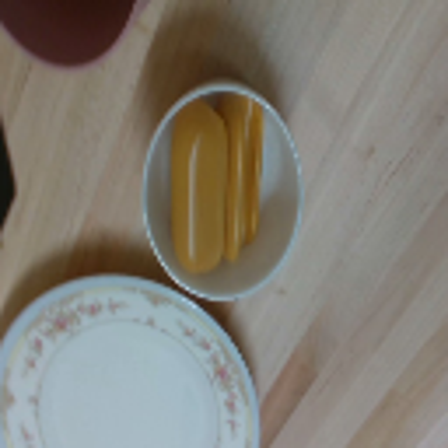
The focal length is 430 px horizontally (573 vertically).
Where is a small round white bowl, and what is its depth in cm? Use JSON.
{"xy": [281, 190], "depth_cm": 32.5}
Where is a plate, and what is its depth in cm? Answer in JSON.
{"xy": [99, 362], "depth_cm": 38.0}
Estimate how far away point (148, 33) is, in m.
0.294
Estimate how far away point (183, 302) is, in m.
0.358
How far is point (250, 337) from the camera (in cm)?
39.0
